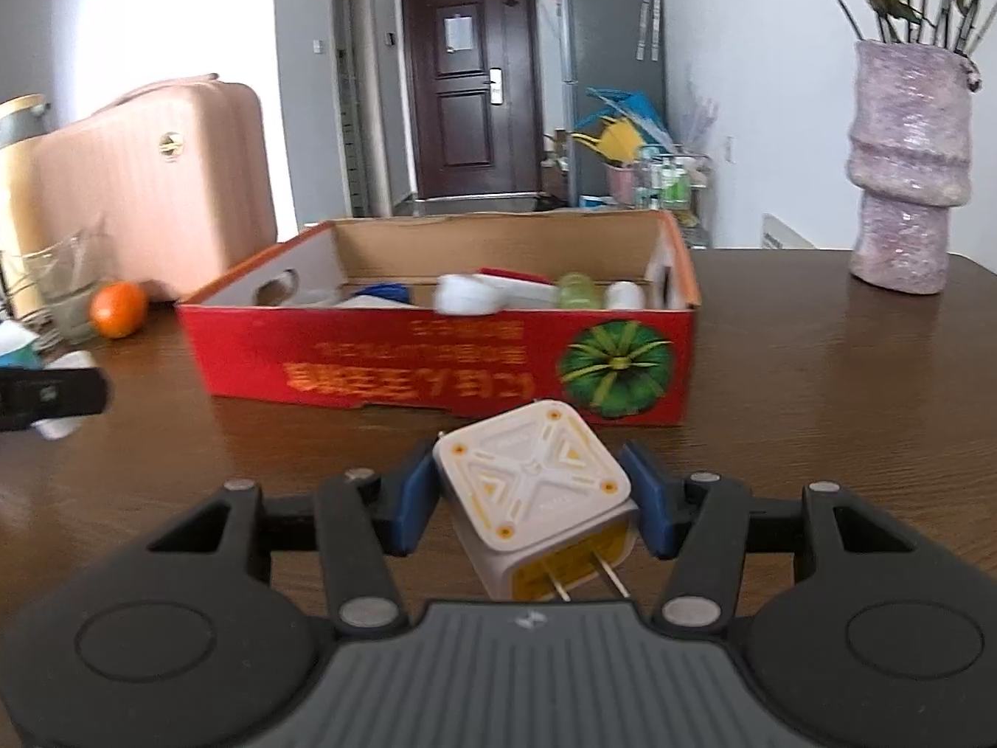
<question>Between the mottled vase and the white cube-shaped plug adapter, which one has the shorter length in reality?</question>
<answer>the white cube-shaped plug adapter</answer>
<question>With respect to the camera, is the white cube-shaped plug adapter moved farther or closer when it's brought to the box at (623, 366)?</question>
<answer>farther</answer>
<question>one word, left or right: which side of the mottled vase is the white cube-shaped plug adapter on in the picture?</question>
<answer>left</answer>
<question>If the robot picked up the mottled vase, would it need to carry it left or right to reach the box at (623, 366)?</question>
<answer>left</answer>
